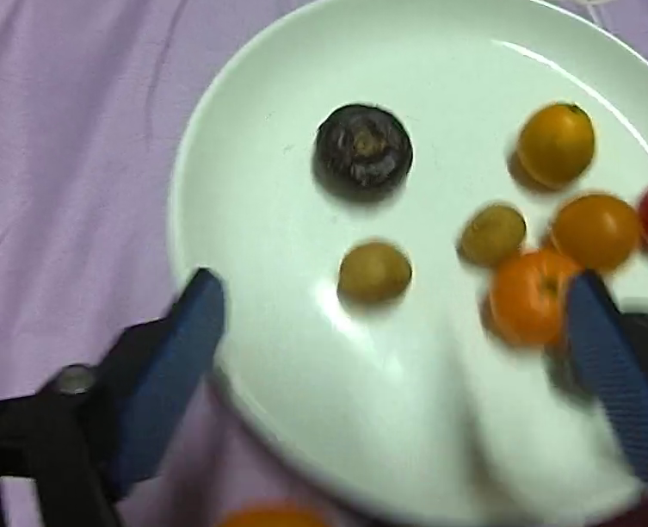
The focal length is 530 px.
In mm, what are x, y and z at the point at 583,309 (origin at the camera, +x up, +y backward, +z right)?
(-13, -108, 56)

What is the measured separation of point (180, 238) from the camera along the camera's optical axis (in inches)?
7.06

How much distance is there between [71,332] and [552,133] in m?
0.213

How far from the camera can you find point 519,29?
9.79 inches

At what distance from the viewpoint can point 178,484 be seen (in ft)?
0.578

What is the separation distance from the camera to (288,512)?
0.513ft

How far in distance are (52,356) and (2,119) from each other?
13.0 cm

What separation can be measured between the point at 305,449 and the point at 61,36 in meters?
0.258

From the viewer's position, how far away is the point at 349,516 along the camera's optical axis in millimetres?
175

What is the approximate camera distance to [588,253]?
0.616 feet

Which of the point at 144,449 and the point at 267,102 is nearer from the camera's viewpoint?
the point at 144,449

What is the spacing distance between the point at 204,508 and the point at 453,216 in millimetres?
155

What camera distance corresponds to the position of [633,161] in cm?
23.1

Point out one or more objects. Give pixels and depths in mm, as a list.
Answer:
- white plate (238, 121): 214 mm
- small tan fruit (376, 270): 187 mm
- dark wrinkled fruit (364, 151): 206 mm

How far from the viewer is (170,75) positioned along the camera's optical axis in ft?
0.816

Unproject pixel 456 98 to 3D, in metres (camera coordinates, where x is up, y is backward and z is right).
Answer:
(0.080, -0.245, 0.065)

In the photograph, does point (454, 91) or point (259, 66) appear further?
point (454, 91)

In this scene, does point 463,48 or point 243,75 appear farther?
point 463,48
